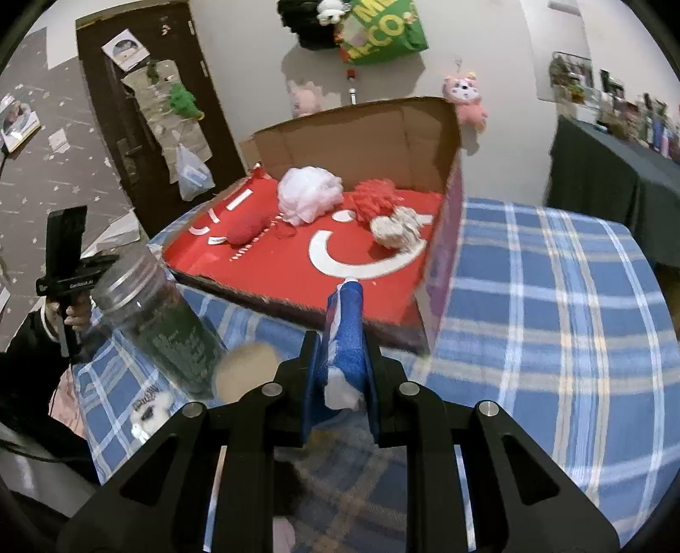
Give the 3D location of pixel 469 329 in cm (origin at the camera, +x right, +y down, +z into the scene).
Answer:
(10.1, 4.4, 17.9)

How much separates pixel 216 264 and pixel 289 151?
0.228 meters

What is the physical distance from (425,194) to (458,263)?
15.1 cm

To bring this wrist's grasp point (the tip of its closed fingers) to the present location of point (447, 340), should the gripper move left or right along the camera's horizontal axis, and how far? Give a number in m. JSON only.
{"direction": "right", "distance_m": 0.081}

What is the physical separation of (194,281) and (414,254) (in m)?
0.253

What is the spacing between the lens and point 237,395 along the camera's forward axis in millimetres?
101

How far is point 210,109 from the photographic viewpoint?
129.3cm

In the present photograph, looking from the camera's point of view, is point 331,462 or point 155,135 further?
point 155,135

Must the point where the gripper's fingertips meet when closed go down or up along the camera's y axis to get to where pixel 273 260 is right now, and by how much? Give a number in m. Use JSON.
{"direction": "up", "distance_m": 0.049}

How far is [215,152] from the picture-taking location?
4.642 feet

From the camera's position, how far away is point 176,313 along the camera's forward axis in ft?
0.510

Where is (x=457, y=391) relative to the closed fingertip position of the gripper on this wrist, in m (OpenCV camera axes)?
(0.077, 0.042, 0.017)

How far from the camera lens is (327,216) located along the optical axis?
364 mm

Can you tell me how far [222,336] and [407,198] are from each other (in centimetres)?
29.3

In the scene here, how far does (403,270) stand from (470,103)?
0.940m

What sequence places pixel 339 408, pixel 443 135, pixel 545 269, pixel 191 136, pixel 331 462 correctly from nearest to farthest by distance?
pixel 339 408, pixel 331 462, pixel 545 269, pixel 443 135, pixel 191 136

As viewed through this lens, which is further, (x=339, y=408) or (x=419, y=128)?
(x=419, y=128)

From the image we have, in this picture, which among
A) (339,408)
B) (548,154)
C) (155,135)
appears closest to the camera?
(339,408)

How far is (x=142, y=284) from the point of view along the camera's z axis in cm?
13.0

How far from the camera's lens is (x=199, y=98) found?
3.942 ft

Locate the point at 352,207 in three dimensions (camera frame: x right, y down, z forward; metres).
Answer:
(0.020, -0.091, 0.368)

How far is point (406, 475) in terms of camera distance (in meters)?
0.112

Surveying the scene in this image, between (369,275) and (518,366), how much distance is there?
0.158m

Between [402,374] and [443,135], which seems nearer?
[402,374]

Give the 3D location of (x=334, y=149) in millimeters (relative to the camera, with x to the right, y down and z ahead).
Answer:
(-5, -188, 378)

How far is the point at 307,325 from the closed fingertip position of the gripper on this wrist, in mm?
89

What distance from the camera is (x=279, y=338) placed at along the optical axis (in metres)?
0.215
